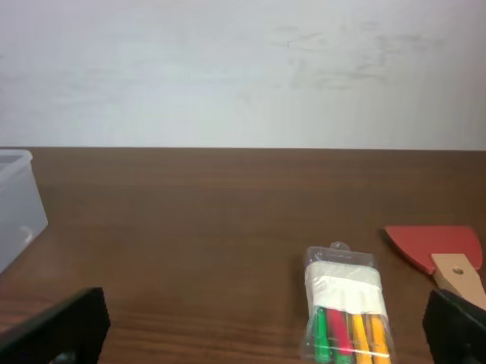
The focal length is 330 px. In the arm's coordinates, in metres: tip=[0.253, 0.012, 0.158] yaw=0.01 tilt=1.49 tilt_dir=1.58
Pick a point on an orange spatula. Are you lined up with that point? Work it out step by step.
Orange spatula: pixel (441, 248)
Where the gripper would land if it went straight down: below the image
Offset right in the image ~ 0.185 m
Offset up in the image ~ 0.208 m
Image right, in the arm's axes = (cos(yaw), sin(yaw)) = (cos(0.01), sin(0.01)) = (1.000, 0.010)
Image up, in the arm's axes = (-sin(yaw), cos(yaw)) = (-0.010, 1.000)
Move = offset right * image right + offset up * image up = 0.185 * (1.000, 0.010) + 0.208 * (-0.010, 1.000) = (0.183, 0.210) m
New position = tip + move = (0.253, 0.012) + (0.183, 0.210) = (0.436, 0.222) m
Length of the move = sqrt(0.183**2 + 0.210**2) = 0.279 m
Lined up (within 0.02 m)? 0.279 >= 0.02, so no
